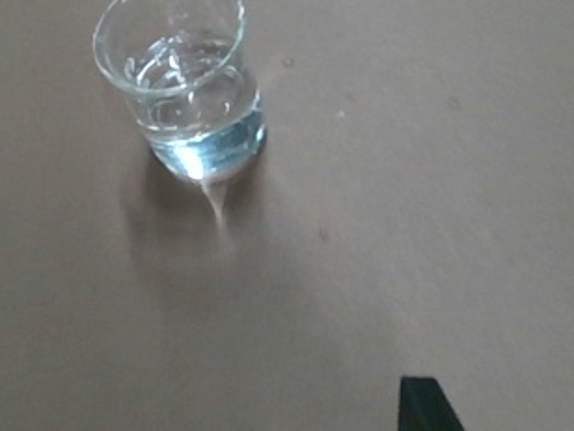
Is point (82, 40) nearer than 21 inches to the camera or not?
Yes
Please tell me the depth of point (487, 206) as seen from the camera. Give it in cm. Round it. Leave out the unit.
24
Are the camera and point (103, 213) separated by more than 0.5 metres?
No
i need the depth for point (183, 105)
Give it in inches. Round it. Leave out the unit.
9
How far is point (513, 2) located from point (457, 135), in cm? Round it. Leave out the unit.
6
